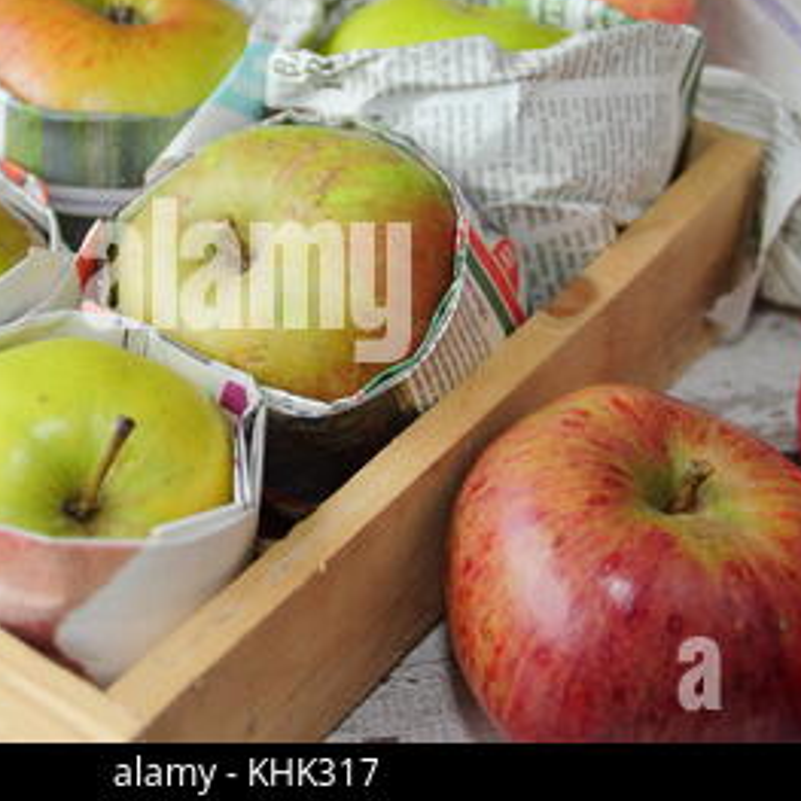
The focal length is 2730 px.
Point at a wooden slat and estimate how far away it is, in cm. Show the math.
Position in the image: (409, 491)
Edge pixels: (147, 735), (756, 169)
Span in pixels = √((756 − 147)² + (735 − 169)²) = 831 px
Physical span ≈ 17.8 cm
Depth = focal length × physical span / span in pixels = 2730 × 17.8 / 831 = 58.5 cm
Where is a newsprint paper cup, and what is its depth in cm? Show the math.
Position in the image: (391, 391)
Edge pixels: (86, 299), (488, 354)
Span in pixels = √((488 − 86)² + (354 − 299)²) = 406 px
Physical span ≈ 8.9 cm
Depth = focal length × physical span / span in pixels = 2730 × 8.9 / 406 = 59.8 cm
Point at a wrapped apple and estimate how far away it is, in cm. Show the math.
Position in the image: (315, 284)
Edge pixels: (129, 205), (482, 357)
Span in pixels = √((482 − 129)² + (357 − 205)²) = 384 px
Physical span ≈ 8.4 cm
Depth = focal length × physical span / span in pixels = 2730 × 8.4 / 384 = 59.7 cm
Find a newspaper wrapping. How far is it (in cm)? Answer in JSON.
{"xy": [59, 568], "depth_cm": 53.5}
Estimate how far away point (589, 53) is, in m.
0.638
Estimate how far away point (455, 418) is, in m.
0.595
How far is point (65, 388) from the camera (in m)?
0.557
